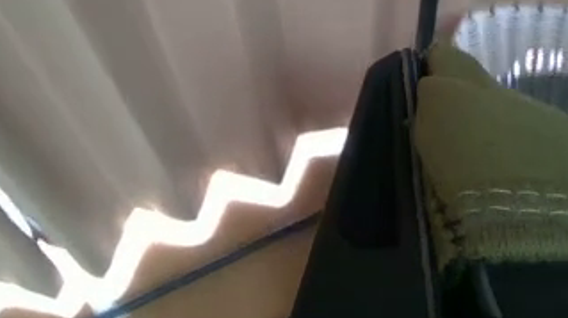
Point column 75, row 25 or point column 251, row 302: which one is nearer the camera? point column 75, row 25
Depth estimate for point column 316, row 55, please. 973 millimetres
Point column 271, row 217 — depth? 1190 millimetres
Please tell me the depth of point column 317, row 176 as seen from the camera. 1228 millimetres
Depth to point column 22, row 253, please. 1014 millimetres
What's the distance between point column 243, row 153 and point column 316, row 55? 229 millimetres
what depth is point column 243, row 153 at 1078 millimetres
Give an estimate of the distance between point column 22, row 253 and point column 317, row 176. 532 millimetres
